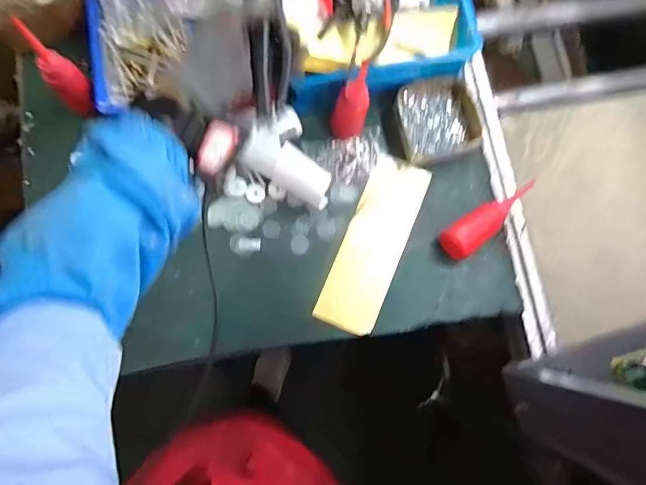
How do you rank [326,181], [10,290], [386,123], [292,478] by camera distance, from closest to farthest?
[10,290] → [292,478] → [326,181] → [386,123]

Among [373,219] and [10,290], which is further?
[373,219]

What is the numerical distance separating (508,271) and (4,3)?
804mm

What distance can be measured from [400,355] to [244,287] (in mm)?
980

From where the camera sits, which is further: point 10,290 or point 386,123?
point 386,123

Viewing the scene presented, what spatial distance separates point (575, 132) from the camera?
68.9cm

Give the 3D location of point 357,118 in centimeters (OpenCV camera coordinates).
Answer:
(4.9, -17.7, 61.1)

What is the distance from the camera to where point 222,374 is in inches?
25.50

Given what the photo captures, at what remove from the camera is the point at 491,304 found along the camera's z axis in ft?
2.022

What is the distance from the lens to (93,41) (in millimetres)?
603

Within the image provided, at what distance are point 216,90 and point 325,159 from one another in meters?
0.273

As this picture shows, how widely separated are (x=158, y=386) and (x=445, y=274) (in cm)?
42.8

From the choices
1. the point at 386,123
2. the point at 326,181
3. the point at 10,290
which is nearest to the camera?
the point at 10,290

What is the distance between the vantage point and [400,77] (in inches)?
24.51

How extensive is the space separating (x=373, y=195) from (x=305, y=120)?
0.492ft

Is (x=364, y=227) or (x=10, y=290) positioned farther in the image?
(x=364, y=227)

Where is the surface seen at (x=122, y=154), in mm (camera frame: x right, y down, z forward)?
(-156, -68, 333)

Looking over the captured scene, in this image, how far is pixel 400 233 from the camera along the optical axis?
63.7 centimetres

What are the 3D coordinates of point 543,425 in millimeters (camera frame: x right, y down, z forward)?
(258, 214, 504)

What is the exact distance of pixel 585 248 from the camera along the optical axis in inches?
26.27

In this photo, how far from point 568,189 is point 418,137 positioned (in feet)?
0.860

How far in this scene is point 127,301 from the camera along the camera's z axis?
0.337 m

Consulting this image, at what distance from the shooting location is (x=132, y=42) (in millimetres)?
590
